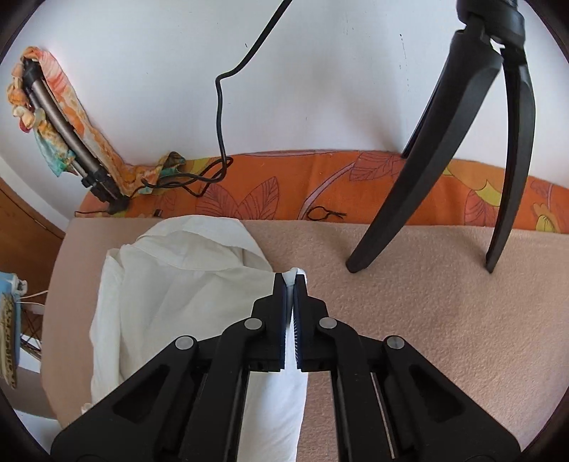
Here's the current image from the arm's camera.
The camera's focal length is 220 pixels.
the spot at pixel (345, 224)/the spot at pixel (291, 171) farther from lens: the spot at pixel (291, 171)
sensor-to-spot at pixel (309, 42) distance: 5 inches
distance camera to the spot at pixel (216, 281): 6 inches
